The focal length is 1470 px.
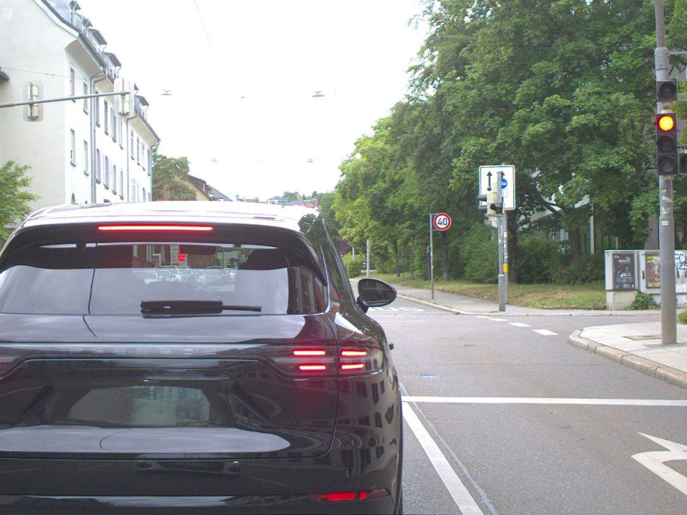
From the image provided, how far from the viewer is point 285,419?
208 inches

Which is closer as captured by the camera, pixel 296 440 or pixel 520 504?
pixel 296 440

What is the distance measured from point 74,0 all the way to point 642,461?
63.0 m

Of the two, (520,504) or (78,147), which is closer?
(520,504)

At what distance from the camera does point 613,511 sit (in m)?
8.33

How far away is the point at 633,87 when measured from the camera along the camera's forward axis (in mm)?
41816

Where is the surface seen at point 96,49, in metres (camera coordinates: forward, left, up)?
(70.90, 11.92, 9.97)

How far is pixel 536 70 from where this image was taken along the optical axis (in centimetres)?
4376

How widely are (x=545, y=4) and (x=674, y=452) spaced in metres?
33.4

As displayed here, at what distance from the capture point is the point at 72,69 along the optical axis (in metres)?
68.4

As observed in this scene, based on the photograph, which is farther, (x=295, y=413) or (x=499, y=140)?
(x=499, y=140)

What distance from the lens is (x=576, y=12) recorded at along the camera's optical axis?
40822 mm

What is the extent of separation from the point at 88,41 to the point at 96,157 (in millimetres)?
7290

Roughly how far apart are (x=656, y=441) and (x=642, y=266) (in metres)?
25.8

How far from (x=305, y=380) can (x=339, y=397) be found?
0.16m

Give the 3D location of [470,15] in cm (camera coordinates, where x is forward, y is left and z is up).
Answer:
(4678, -403, 763)

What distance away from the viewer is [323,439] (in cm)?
529

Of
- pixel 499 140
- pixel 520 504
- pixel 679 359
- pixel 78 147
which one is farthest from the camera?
pixel 78 147

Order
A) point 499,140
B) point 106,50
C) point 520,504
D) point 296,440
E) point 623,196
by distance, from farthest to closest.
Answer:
point 106,50 → point 499,140 → point 623,196 → point 520,504 → point 296,440

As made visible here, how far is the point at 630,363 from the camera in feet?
60.9

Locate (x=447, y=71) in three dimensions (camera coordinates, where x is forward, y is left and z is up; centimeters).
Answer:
(5089, -359, 638)

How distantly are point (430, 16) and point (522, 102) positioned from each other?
11.6m

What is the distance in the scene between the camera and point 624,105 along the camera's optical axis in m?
40.5
